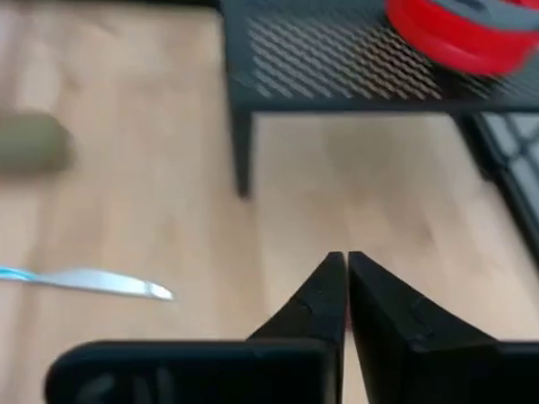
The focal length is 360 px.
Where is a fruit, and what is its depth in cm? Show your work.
Position in the image: (19, 146)
Opposite edges: (16, 115), (24, 174)
Size in the image = √((24 - 16)² + (174 - 115)²) = 60 px
Actual size ≈ 5.3 cm
Distance from the camera = focal length × actual size / size in the image = 360 × 5.3 / 60 = 31.8 cm
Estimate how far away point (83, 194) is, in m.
0.343
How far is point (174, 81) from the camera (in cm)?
43.7
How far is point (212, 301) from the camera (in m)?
0.319
